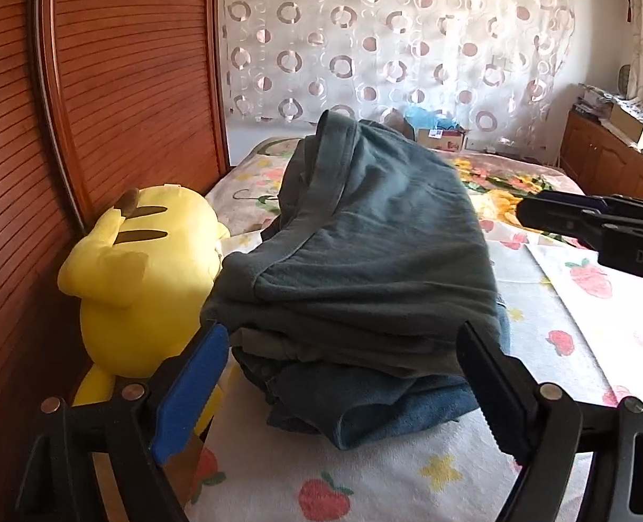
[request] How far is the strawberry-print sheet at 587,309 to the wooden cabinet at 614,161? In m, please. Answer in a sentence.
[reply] From the strawberry-print sheet at 587,309 to the wooden cabinet at 614,161 it is 1.827 m.
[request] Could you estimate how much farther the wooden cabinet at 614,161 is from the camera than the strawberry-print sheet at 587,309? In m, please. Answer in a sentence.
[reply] Compared with the strawberry-print sheet at 587,309, the wooden cabinet at 614,161 is farther from the lens by 0.992 m.
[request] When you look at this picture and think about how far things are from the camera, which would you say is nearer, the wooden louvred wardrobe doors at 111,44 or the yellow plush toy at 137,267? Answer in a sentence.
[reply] Of the wooden louvred wardrobe doors at 111,44 and the yellow plush toy at 137,267, the one in front from the camera's view is the yellow plush toy.
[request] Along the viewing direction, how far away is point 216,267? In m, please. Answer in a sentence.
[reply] The picture puts point 216,267 at a depth of 0.584 m.
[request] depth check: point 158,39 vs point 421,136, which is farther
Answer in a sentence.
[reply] As for point 158,39 and point 421,136, the farther away is point 421,136.
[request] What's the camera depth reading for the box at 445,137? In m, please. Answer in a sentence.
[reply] The distance from the camera to the box at 445,137 comes out to 1.706 m.
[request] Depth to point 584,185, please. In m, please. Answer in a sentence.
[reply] Point 584,185 sits 1.581 m from the camera.
